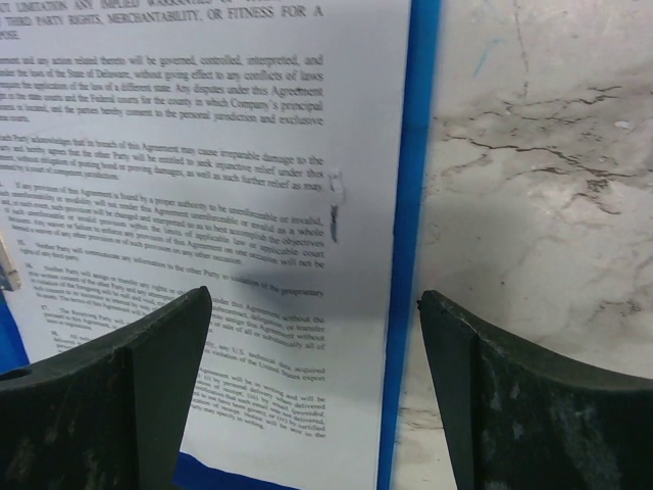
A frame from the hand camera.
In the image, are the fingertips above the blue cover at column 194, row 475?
Yes.
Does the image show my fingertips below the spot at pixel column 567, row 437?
No.
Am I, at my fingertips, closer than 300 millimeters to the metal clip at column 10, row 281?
Yes.
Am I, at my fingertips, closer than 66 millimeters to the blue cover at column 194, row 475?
No.
